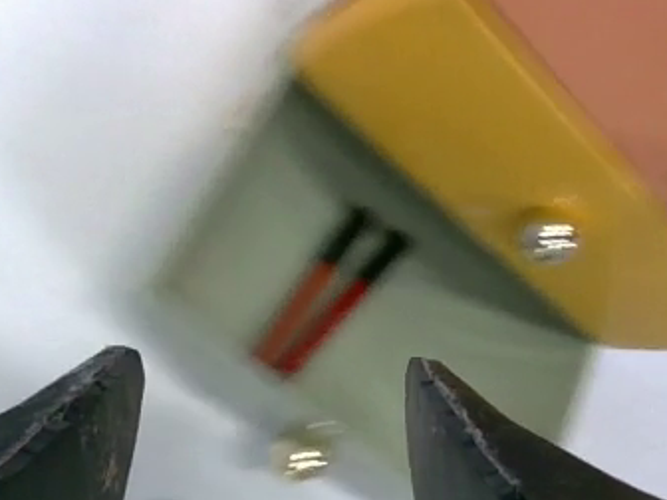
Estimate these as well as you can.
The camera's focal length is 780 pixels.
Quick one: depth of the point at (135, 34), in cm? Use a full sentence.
The z-distance from the camera to the point at (135, 34) is 35.1cm.

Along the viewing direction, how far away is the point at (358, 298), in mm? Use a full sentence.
The camera is separated from the point at (358, 298) by 398mm.

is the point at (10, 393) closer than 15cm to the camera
Nope.

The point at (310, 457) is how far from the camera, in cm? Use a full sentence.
The point at (310, 457) sits 31.4cm from the camera.

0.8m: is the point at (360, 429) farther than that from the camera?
Nope.

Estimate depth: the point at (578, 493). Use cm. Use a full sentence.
The point at (578, 493) sits 8.1cm from the camera.

